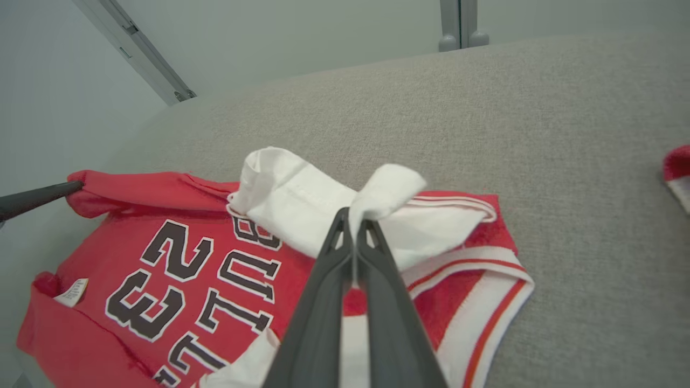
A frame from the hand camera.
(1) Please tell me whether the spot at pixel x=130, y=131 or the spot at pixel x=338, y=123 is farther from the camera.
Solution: the spot at pixel x=130, y=131
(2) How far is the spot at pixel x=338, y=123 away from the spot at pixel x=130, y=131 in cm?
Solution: About 92.2 centimeters apart.
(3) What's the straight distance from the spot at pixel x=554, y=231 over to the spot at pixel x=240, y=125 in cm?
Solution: roughly 35.2 centimeters
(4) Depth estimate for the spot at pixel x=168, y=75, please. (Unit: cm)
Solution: 99.5 centimeters, roughly.
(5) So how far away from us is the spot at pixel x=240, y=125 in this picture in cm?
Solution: The depth is 35.8 centimeters.
